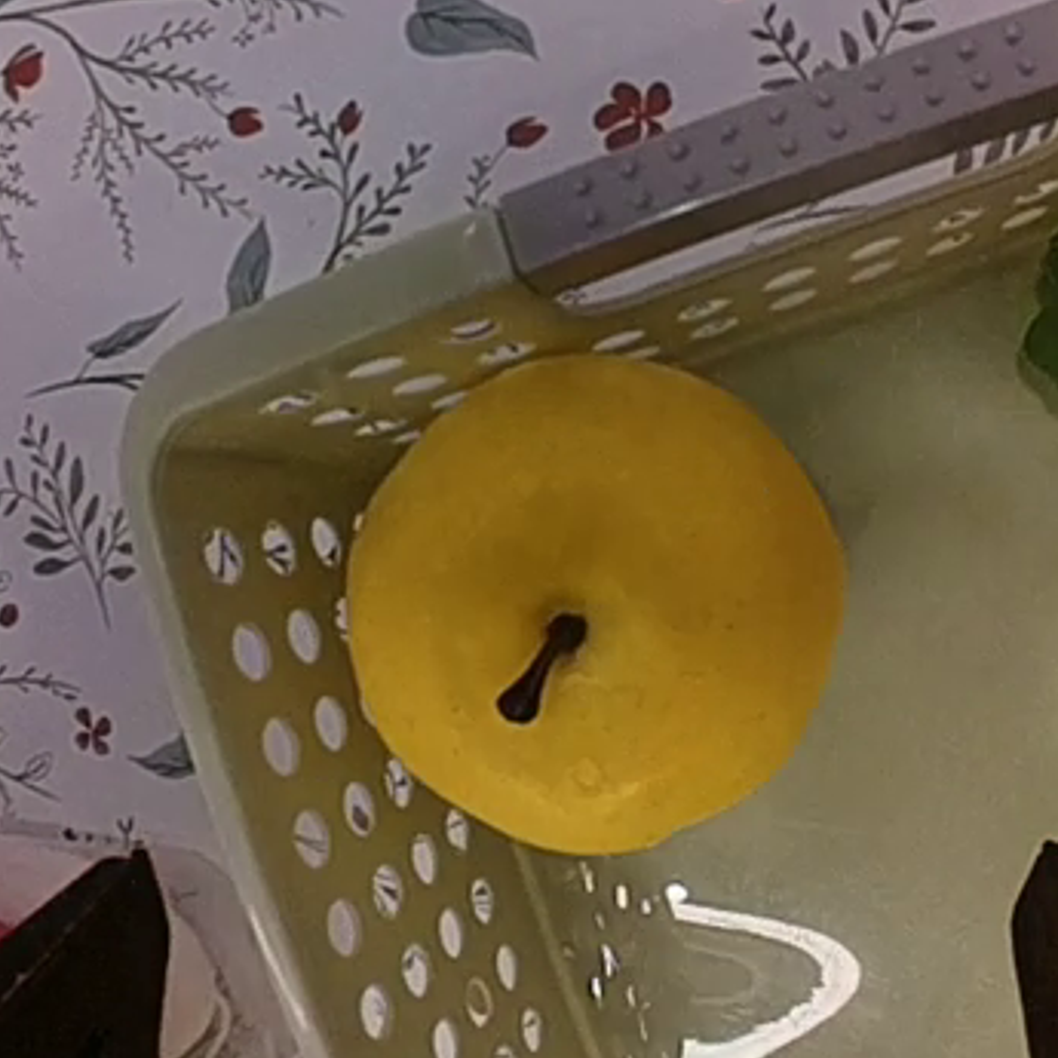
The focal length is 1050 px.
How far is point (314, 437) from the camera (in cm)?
16.6
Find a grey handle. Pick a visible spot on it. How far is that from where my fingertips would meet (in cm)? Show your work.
Where the fingertips would meet: at (592, 918), depth ≈ 9.3 cm
Grey handle: at (795, 145), depth ≈ 12.1 cm
Ahead = object depth - fingertip depth = 12.1 - 9.3 = 2.8 cm
Right of the fingertips ≈ 2.5 cm
Down from the fingertips ≈ -8.1 cm
Total distance = sqrt(ahead^2 + right^2 + down^2) = sqrt(2.8^2 + 2.5^2 + (-8.1)^2) = 8.9 cm
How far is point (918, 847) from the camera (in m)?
0.184
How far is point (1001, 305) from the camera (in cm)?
18.9
